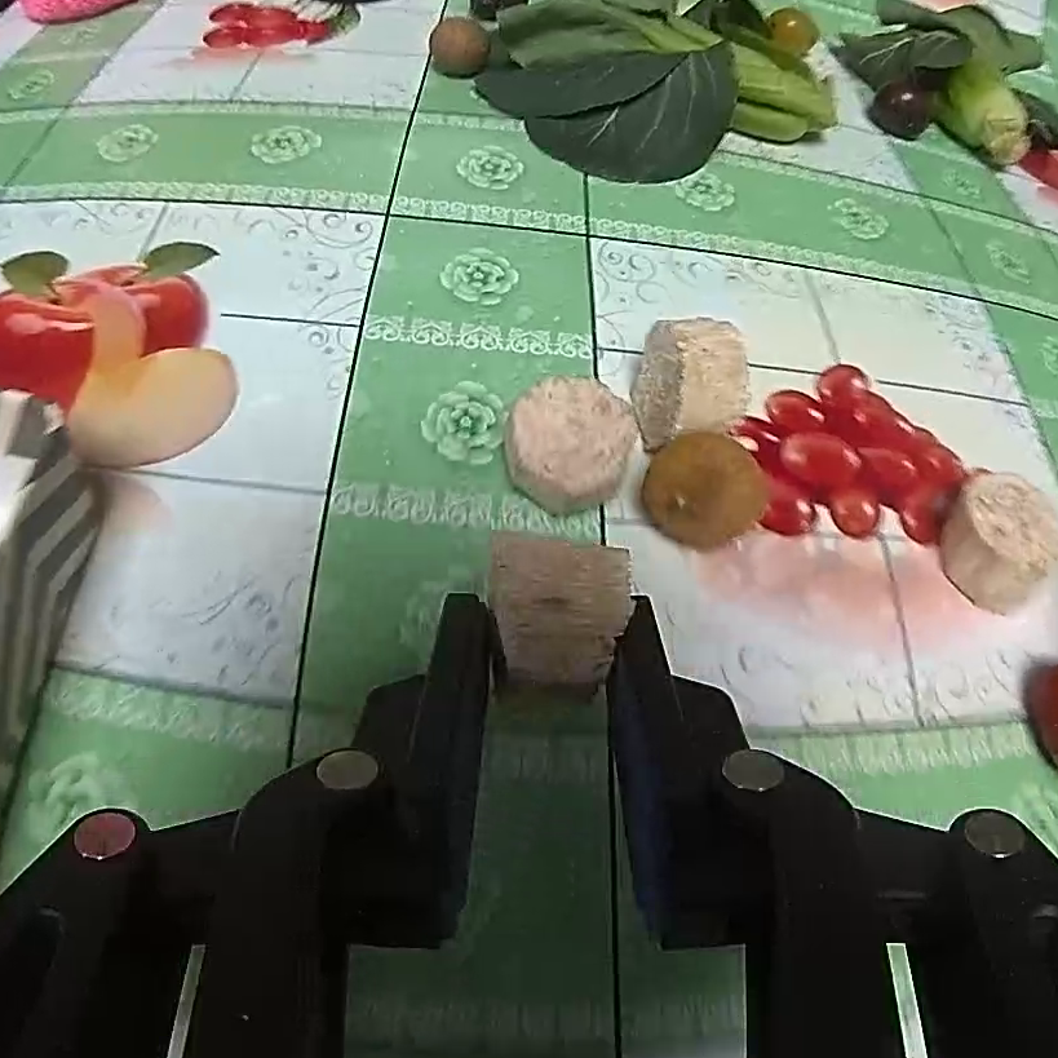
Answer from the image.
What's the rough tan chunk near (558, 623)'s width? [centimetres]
2.0

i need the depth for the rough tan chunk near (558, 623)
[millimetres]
109

